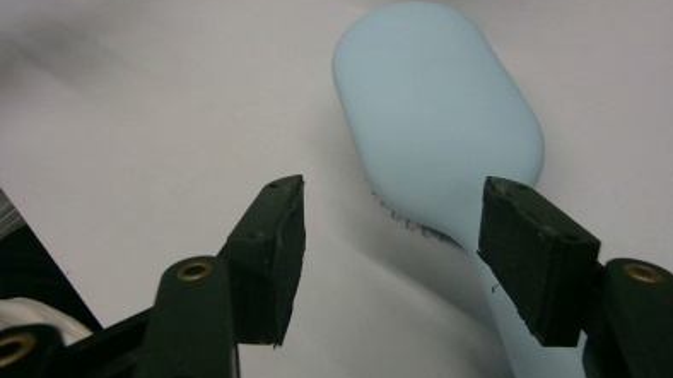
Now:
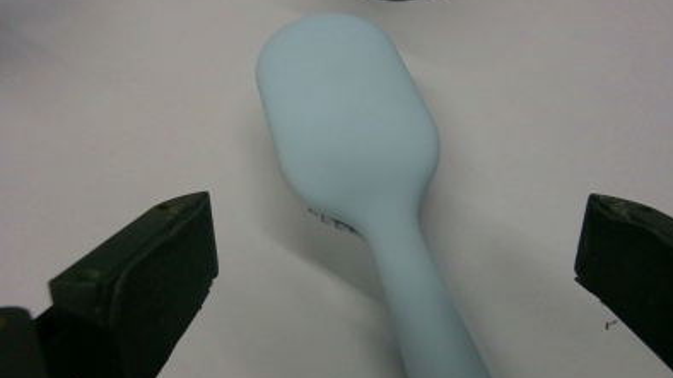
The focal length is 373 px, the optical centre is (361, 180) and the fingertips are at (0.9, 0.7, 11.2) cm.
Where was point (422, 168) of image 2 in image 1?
[527, 167]
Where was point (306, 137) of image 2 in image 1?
[392, 135]
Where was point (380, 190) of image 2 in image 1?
[478, 193]
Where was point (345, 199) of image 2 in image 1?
[437, 201]
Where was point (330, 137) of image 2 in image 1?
[418, 134]
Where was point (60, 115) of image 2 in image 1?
[134, 119]
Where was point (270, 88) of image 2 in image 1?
[350, 83]
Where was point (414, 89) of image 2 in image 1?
[509, 79]
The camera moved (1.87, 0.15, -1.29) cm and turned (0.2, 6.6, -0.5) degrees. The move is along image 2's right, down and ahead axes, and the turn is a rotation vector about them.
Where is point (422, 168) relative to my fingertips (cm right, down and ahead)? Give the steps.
Match in image 1: (527, 167)
Lens distortion: small
Without the rotation = (527, 167) rotated by (-0.2, -6.6, 0.5) degrees = (478, 170)
Shift in x = 478 - 422 = 56 px
Pixels from centre = 478 - 361 = 117 px
Depth = (focal length * move right - pixels from centre * move ahead) / shift = (373 * 1.87 - 117 * (-1.29)) / 56 = (697.51 - (-150.93)) / 56 = 848.44 / 56 = 15.2 cm
Right of the camera = (x - centre x) * depth / focal length = (422 - 361) * 15.2 / 373 = 2.5 cm
Down from the camera = (y - centre y) * depth / focal length = (168 - 180) * 15.2 / 373 = -0.5 cm
From the fingertips = (right, down, depth) - fingertips = (2.5, -0.5, 15.2) - (0.9, 0.7, 11.2) = (1.6, -1.2, 4.0) cm
Between the fingers? no
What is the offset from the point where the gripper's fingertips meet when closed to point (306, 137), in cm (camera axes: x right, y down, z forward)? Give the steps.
Match in image 1: (392, 135)
Lens distortion: small
Without the rotation = (392, 135) rotated by (-0.2, -6.6, 0.5) degrees = (349, 137)
Shift in x = 349 - 306 = 43 px
Pixels from centre = 349 - 361 = -12 px
Depth = (focal length * move right - pixels from centre * move ahead) / shift = (373 * 1.87 - (-12) * (-1.29)) / 43 = (697.51 - 15.48) / 43 = 682.03 / 43 = 15.9 cm
Right of the camera = (x - centre x) * depth / focal length = (306 - 361) * 15.9 / 373 = -2.3 cm
Down from the camera = (y - centre y) * depth / focal length = (137 - 180) * 15.9 / 373 = -1.8 cm
From the fingertips = (right, down, depth) - fingertips = (-2.3, -1.8, 15.9) - (0.9, 0.7, 11.2) = (-3.2, -2.5, 4.7) cm
Between the fingers? no
